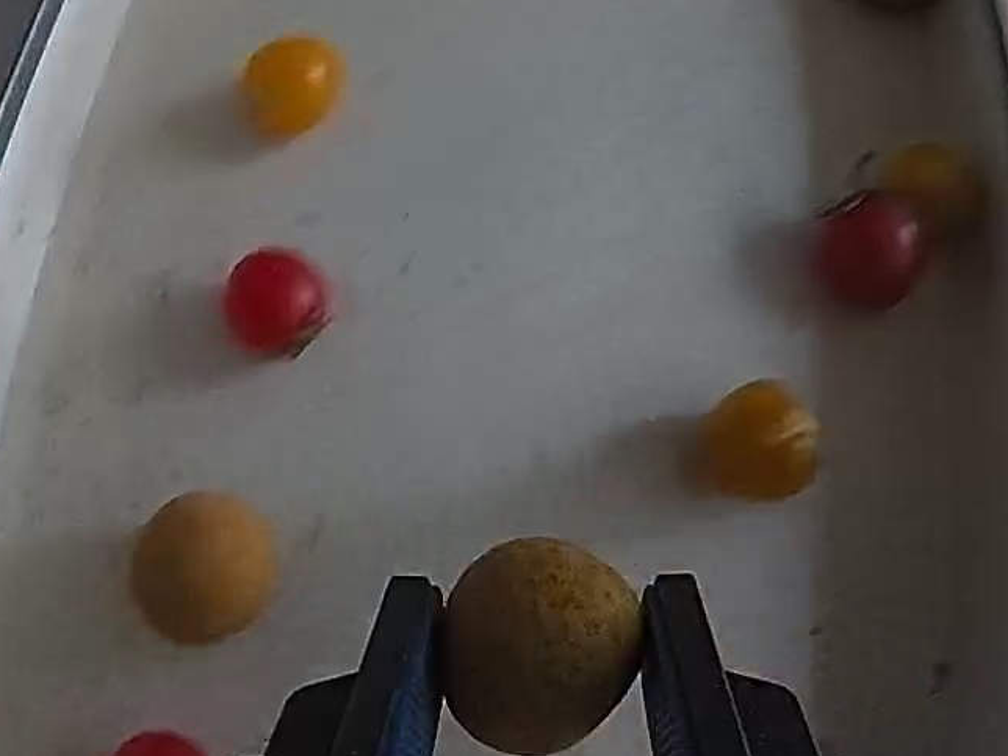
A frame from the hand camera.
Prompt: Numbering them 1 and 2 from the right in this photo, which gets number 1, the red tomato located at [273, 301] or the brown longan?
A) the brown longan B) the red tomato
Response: A

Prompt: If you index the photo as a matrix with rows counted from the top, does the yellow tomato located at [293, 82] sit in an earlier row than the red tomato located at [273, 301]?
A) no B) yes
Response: B

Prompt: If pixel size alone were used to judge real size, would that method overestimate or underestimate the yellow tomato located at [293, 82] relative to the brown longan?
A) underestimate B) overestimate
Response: A

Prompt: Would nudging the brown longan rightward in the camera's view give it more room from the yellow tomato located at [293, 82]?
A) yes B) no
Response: A

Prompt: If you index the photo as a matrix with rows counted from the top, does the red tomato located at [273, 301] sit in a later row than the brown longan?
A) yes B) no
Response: B

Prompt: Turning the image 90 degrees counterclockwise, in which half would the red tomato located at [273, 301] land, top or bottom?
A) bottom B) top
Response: A

